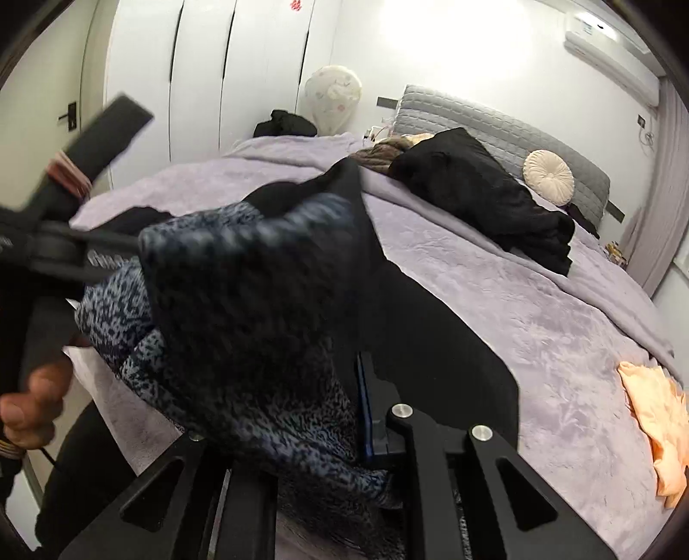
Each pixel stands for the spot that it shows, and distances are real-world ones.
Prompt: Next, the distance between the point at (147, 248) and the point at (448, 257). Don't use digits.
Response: Thirty-nine centimetres.

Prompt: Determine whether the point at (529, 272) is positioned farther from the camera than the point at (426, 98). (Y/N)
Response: N.

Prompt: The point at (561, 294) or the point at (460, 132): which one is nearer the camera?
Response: The point at (561, 294).

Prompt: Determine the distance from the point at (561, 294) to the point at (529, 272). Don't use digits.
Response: Eight centimetres.

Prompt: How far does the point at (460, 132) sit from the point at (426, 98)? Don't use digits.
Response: One hundred twenty-seven centimetres.

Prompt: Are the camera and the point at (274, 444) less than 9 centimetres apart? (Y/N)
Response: Y.

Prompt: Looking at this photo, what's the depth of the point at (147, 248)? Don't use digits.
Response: Four centimetres.

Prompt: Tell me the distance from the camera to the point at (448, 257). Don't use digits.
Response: Thirty-seven centimetres.

